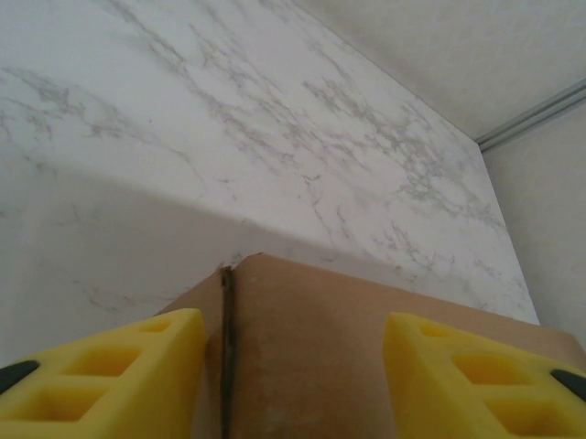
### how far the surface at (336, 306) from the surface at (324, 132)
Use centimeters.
34.5

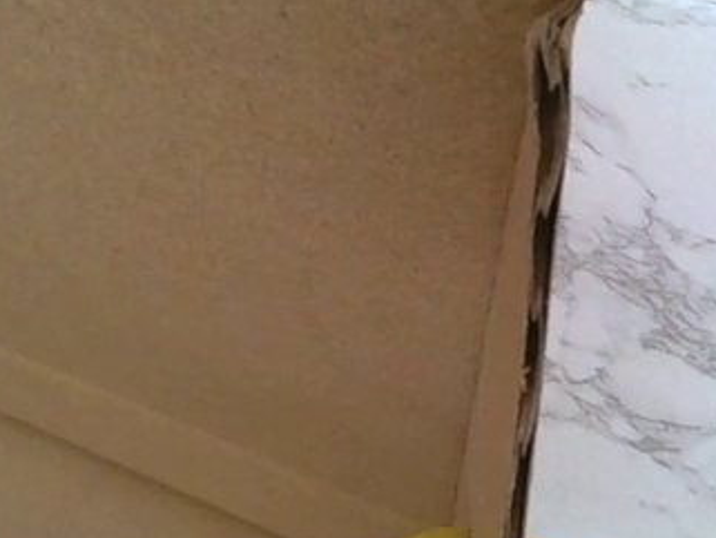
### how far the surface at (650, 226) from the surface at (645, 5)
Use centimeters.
11.6

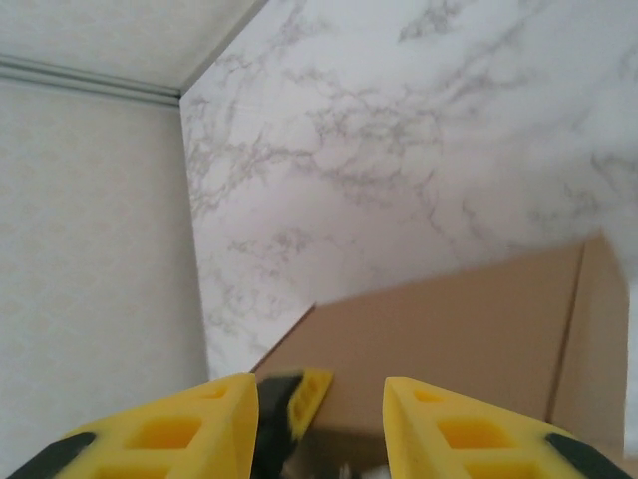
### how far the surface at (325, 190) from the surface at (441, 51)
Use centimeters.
19.9

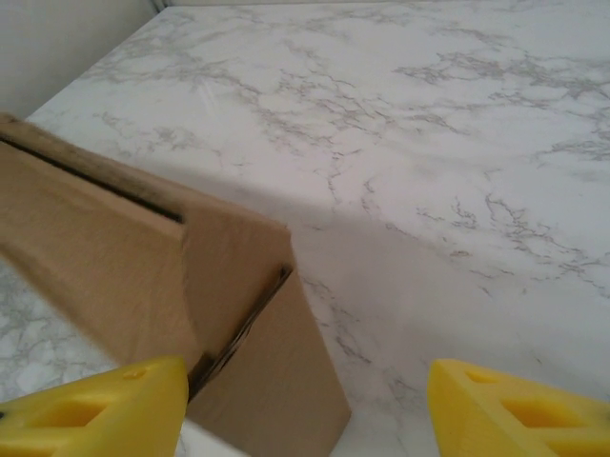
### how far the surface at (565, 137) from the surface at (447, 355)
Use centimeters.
22.5

